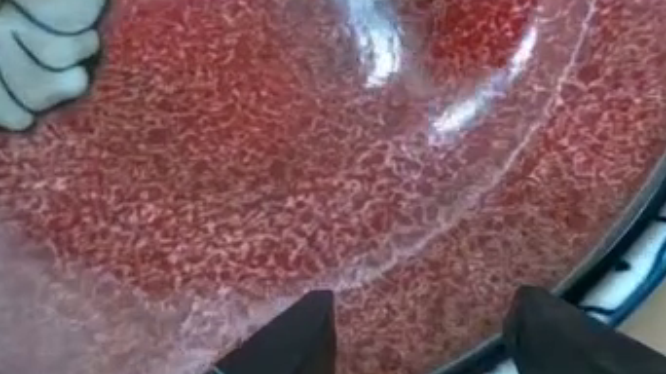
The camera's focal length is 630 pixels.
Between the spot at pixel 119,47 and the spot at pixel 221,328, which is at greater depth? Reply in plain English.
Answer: In this photo, of the spot at pixel 119,47 and the spot at pixel 221,328, the more distant one is the spot at pixel 119,47.
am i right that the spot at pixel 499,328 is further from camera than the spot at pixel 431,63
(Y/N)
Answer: N
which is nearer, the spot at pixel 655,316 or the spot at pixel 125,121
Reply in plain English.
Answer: Weighing the spot at pixel 655,316 against the spot at pixel 125,121 for camera distance, the nearer is the spot at pixel 655,316.
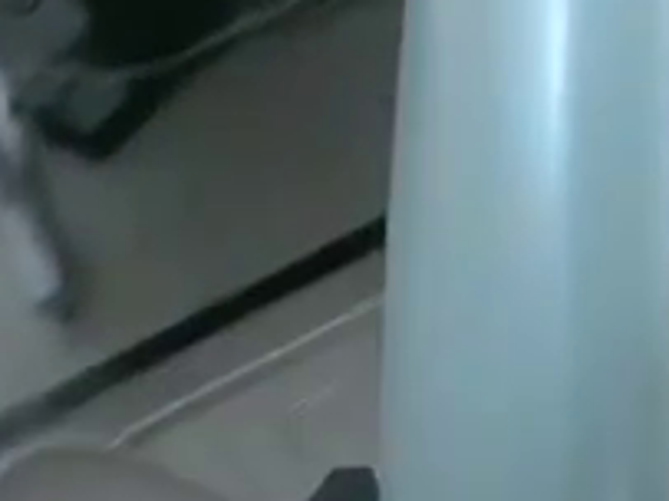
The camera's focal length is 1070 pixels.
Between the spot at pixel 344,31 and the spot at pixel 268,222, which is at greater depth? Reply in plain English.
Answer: In this photo, of the spot at pixel 344,31 and the spot at pixel 268,222, the more distant one is the spot at pixel 344,31.
